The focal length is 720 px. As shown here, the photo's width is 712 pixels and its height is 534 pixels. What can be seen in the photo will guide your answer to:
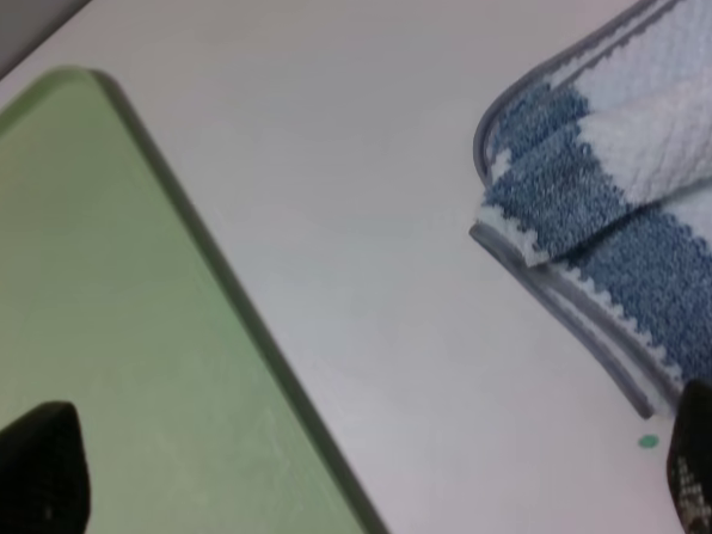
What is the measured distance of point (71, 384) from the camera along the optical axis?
0.461 meters

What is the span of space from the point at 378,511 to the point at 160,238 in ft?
0.700

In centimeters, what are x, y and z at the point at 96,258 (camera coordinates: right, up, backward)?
(-16.9, 0.5, -47.4)

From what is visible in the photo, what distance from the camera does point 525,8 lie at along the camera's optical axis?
0.403 meters

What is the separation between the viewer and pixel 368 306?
0.402 meters

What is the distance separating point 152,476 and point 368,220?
19.6cm

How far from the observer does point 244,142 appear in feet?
1.482

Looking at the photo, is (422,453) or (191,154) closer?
(422,453)

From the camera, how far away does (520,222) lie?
33.0 cm

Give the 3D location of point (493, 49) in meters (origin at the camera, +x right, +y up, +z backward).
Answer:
(0.076, 0.120, -0.405)

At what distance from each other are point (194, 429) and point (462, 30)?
0.906 ft

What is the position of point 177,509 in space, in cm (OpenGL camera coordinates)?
(-10.2, -13.8, -41.8)

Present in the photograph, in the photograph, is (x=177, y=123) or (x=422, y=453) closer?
(x=422, y=453)

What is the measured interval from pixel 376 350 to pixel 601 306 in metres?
0.121

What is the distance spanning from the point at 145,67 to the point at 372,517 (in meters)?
0.324

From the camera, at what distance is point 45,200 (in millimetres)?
500

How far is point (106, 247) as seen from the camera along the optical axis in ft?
1.551

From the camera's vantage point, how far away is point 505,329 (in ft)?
1.227

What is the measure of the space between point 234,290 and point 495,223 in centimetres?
17.2

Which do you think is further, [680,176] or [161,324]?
[161,324]

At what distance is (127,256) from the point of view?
1.528 feet
